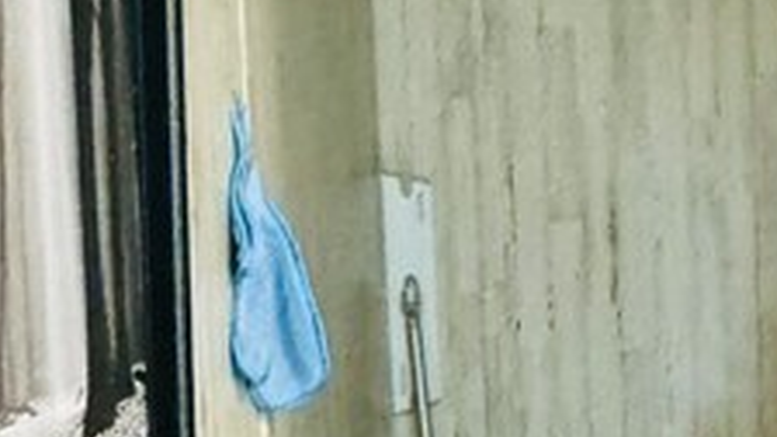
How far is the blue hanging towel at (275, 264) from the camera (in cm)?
199.3
